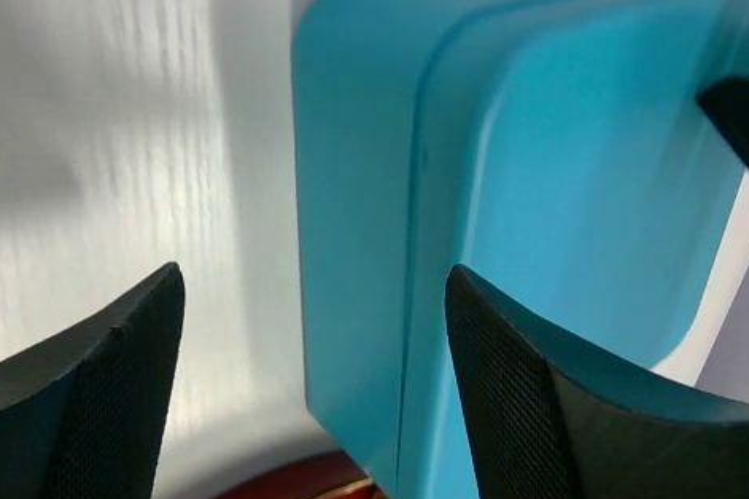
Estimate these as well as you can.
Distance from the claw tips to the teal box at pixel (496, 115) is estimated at 2.2 inches.
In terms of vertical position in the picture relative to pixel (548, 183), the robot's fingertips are further down.
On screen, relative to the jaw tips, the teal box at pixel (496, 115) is higher.
